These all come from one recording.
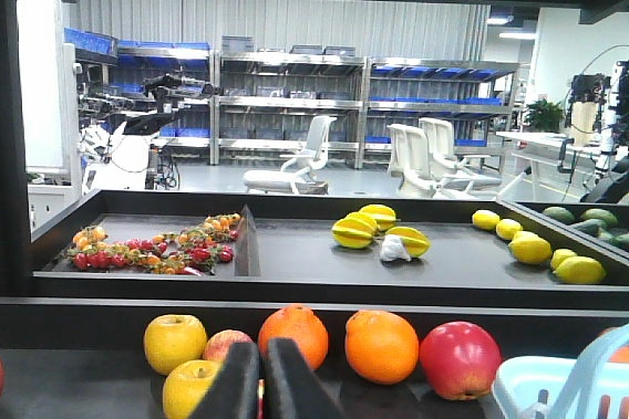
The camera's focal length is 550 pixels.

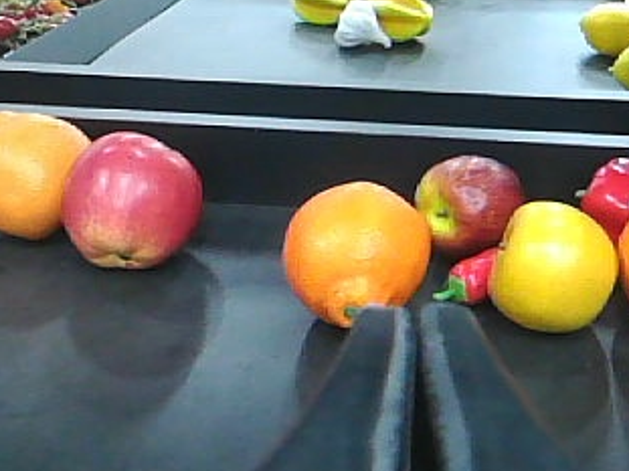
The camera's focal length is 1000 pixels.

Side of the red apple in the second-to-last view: right.
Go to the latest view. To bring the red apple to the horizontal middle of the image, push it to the right.
